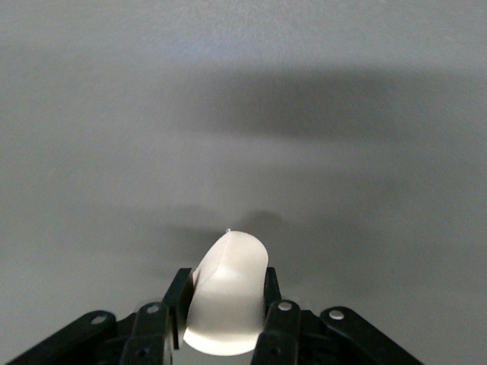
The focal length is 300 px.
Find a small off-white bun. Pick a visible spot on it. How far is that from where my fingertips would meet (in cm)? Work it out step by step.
Where the fingertips would meet: pixel (227, 297), depth ≈ 16.4 cm
Small off-white bun: pixel (225, 317), depth ≈ 12.9 cm
Ahead = object depth - fingertip depth = 12.9 - 16.4 = -3.5 cm
Right of the fingertips ≈ 0.1 cm
Down from the fingertips ≈ -0.4 cm
Total distance = √(ahead² + right² + down²) = √((-3.5)² + 0.1² + (-0.4)²) = 3.5 cm
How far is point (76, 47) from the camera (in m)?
0.145
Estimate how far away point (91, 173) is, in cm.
17.7
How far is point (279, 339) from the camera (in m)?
0.091
